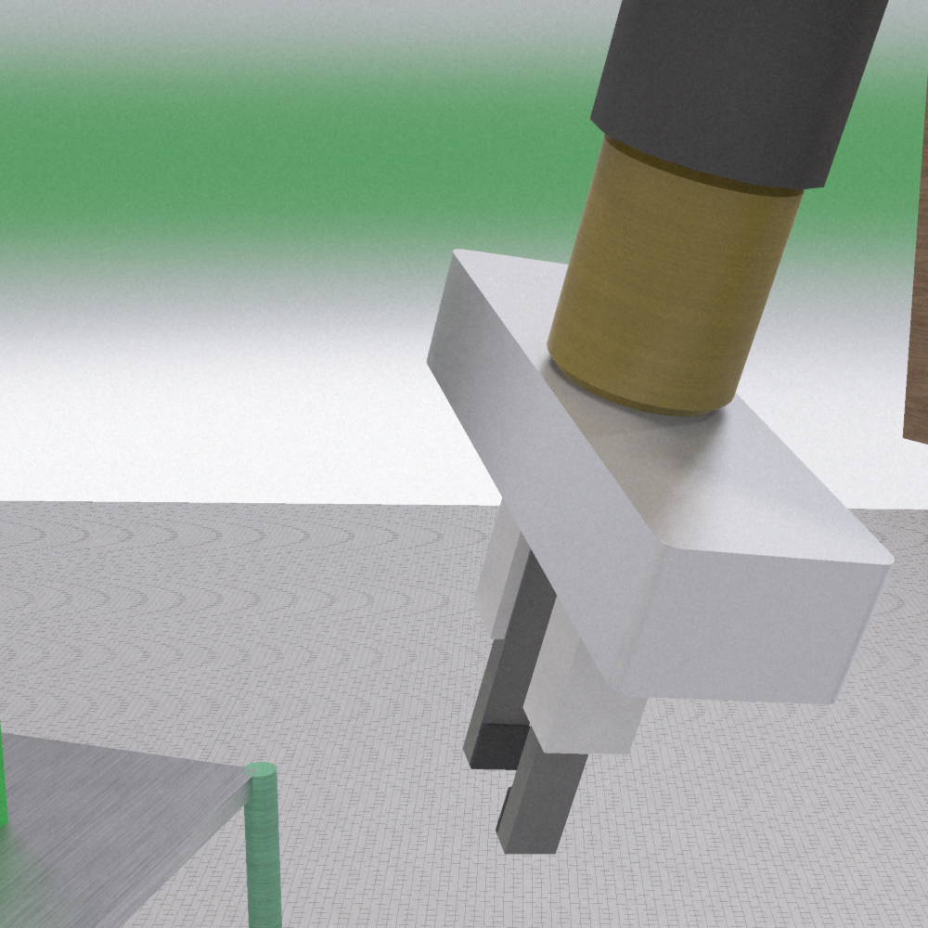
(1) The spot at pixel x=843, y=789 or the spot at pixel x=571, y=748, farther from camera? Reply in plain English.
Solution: The spot at pixel x=843, y=789 is the farther one.
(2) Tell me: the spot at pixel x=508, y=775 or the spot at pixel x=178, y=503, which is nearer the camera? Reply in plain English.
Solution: The spot at pixel x=508, y=775 sits closer.
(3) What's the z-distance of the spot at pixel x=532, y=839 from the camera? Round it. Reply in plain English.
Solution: 0.4 meters.
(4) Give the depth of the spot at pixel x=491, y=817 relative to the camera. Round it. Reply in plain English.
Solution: I'd estimate 2.6 meters.
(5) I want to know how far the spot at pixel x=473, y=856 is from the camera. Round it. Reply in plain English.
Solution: Its depth is about 2.5 meters.
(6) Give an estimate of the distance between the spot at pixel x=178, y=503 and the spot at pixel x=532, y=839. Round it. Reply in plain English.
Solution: Close to 4.6 meters.
